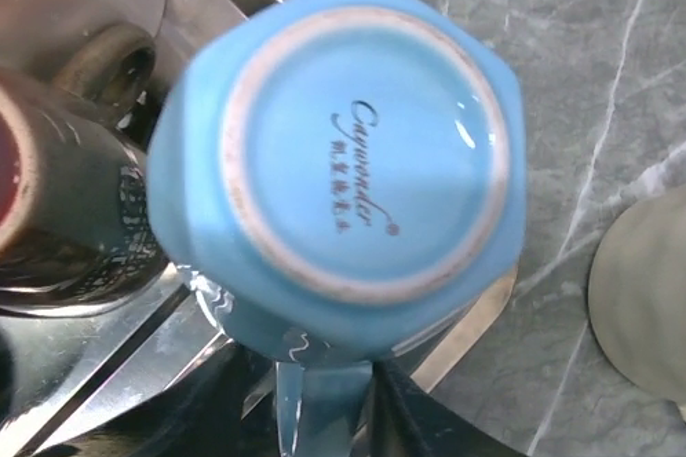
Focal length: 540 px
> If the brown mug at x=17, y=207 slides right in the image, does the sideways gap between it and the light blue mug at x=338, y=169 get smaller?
Yes
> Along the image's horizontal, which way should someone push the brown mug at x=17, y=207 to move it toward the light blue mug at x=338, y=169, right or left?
Right
